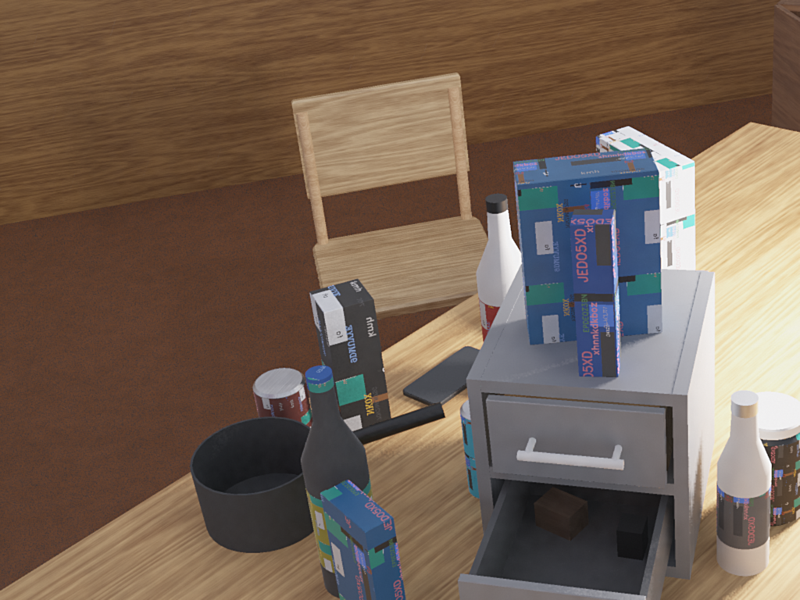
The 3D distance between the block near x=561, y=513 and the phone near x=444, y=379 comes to 0.4 meters.
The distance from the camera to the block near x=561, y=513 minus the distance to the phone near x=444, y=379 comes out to -0.4 meters.
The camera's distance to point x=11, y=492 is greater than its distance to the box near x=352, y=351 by 1.6 meters.
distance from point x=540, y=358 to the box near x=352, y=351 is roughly 0.4 meters
